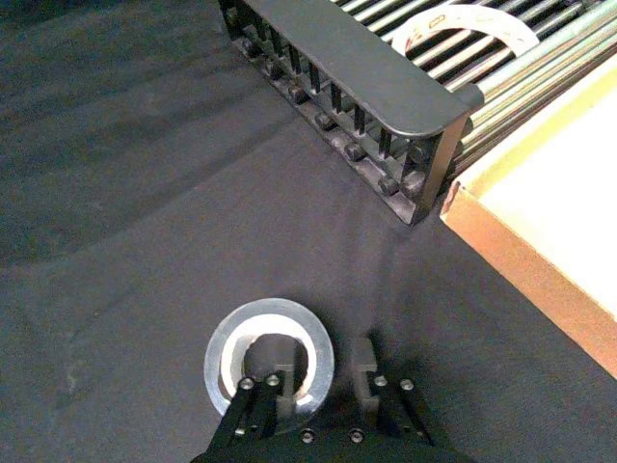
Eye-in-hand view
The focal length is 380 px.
Q1. Report the depth value at the spot at (311, 325). Answer in a sentence.
A1. From the viewpoint of this photo, the spot at (311, 325) is 17.8 cm away.

Q2. Which one is less deep in the scene, the spot at (500, 103) or the spot at (516, 192)? Answer in a sentence.
A2. Of the spot at (500, 103) and the spot at (516, 192), nearest the camera position is the spot at (500, 103).

Q3. What distance is the spot at (496, 250) from the camera at? Answer in a sentence.
A3. The z-distance from the camera to the spot at (496, 250) is 19.2 cm.

Q4. Camera-to-spot at (409, 266) range? Answer in a sentence.
A4. The distance from the camera to the spot at (409, 266) is 20.5 cm.

Q5. Please tell me the depth of the spot at (42, 295) as seen from the camera. Answer in a sentence.
A5. Looking through the camera, the spot at (42, 295) is about 22.1 cm away.

